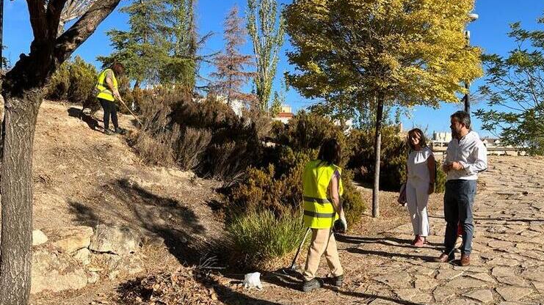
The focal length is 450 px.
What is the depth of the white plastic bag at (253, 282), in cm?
493.0
